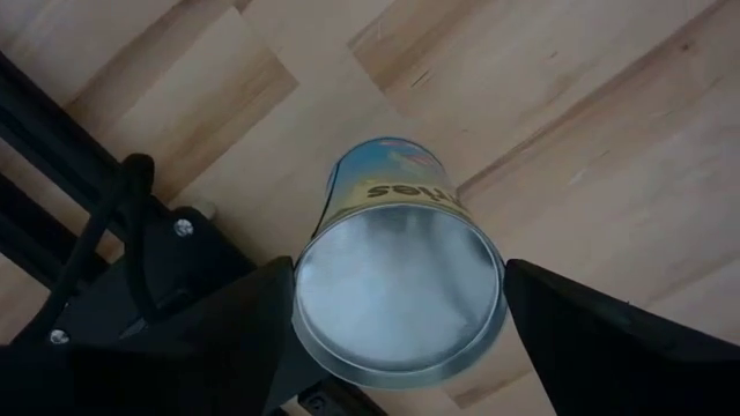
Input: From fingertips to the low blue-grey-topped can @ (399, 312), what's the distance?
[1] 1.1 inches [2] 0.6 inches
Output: 2
